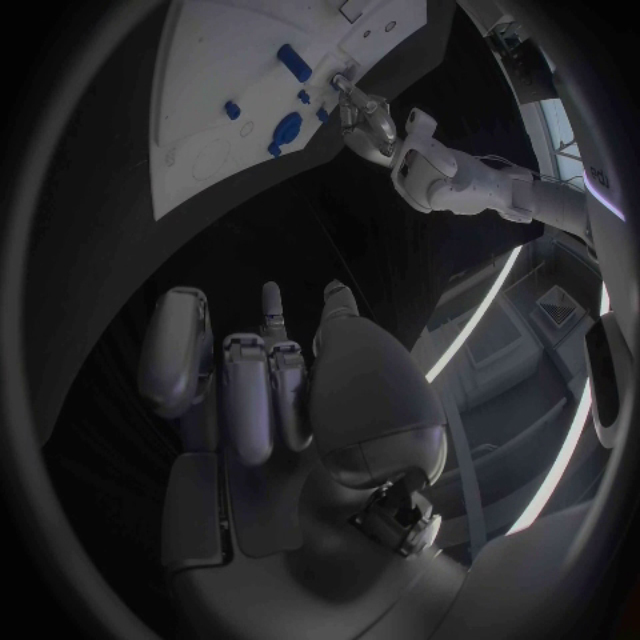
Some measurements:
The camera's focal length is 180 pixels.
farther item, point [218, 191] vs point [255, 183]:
point [255, 183]
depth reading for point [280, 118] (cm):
20.2
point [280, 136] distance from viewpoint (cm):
23.2
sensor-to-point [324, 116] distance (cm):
25.6
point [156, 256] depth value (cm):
22.0
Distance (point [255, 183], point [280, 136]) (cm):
13.2
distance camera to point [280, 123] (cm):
21.3
